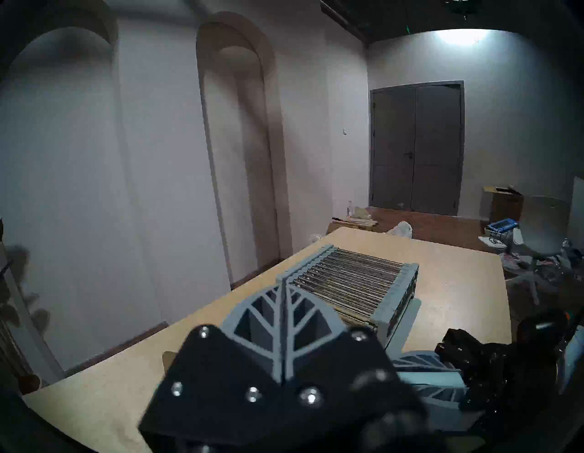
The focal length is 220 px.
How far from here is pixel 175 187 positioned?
1321mm

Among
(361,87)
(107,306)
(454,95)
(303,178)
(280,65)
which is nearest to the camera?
(107,306)

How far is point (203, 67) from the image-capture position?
151.0cm

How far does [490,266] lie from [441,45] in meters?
4.104

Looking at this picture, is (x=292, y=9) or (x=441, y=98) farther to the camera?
(x=441, y=98)

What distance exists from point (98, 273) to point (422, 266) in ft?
5.419

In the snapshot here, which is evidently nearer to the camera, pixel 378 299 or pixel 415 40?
pixel 378 299

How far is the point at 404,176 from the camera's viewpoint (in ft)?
12.259

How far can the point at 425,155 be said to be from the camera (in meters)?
3.420

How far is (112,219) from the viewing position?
1.225m

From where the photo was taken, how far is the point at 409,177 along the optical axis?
3.685 meters

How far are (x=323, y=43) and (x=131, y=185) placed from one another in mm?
2496

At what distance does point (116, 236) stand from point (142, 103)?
2.631 ft

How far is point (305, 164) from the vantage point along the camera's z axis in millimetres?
2259

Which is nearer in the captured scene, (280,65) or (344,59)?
(280,65)

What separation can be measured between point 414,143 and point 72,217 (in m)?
4.334

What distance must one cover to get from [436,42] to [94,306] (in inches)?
203.62

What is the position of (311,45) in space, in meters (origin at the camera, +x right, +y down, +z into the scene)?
(0.263, -1.884, 2.116)

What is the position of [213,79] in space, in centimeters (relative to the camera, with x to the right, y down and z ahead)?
(-56.1, -112.3, 159.1)

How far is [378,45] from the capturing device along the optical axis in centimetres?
339.4

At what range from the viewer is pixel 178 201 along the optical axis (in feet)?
4.438

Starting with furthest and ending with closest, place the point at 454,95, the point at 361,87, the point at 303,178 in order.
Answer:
the point at 361,87, the point at 454,95, the point at 303,178

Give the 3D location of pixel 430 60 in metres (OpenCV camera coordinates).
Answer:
(2.304, -2.617, 2.959)
